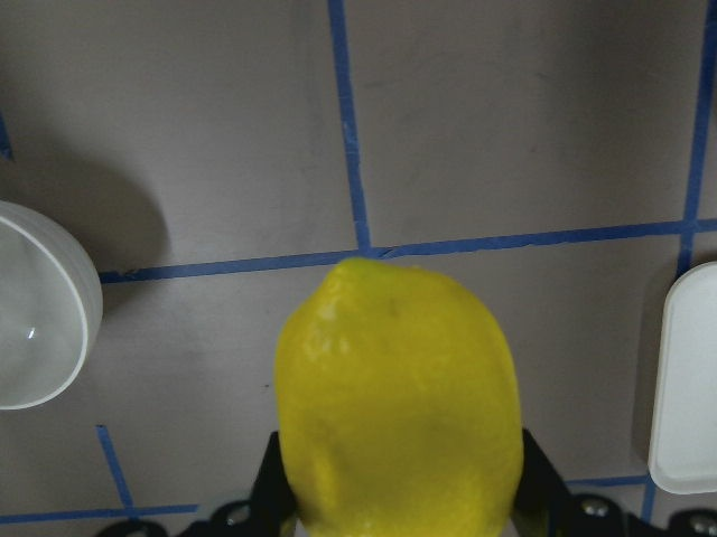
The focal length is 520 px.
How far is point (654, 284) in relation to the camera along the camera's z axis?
397mm

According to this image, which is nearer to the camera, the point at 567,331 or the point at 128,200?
the point at 128,200

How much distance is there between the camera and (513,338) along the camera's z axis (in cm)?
41.7

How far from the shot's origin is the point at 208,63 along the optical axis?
1.124ft

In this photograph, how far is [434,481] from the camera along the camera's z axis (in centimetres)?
11.9

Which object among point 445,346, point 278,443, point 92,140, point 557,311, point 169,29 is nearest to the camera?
point 445,346

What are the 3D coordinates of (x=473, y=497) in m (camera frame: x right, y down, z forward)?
(0.026, 0.053, 0.121)

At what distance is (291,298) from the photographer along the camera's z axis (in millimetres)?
406

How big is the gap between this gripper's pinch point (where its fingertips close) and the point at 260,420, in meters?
0.317

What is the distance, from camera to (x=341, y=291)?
0.405 feet

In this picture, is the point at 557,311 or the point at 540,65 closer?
the point at 540,65

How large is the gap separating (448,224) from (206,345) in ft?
0.710

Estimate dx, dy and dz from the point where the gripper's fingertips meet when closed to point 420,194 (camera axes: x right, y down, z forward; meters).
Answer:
(0.031, -0.111, 0.213)

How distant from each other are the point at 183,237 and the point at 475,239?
218 millimetres

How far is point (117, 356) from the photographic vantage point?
431 mm

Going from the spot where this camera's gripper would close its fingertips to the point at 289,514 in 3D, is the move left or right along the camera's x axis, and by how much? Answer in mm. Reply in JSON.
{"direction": "left", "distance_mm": 30}

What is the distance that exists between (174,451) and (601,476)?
38.4 centimetres

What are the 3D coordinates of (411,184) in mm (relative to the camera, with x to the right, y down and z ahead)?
(36, -60, 371)

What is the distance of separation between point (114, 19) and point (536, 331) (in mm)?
373

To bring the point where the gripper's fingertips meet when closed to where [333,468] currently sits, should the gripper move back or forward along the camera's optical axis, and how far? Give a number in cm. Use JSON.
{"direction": "back", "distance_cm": 4.1}

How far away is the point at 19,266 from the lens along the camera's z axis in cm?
40.3

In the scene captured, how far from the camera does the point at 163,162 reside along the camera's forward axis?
369 mm

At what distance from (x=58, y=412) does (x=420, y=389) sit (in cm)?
44.7

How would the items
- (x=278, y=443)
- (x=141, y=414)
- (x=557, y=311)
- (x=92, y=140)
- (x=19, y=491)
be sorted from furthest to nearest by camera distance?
1. (x=19, y=491)
2. (x=141, y=414)
3. (x=557, y=311)
4. (x=92, y=140)
5. (x=278, y=443)

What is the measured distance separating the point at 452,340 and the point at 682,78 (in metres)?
0.324

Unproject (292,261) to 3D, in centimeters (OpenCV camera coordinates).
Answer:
(-5.1, -0.6, 39.5)

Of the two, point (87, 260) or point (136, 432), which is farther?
point (136, 432)
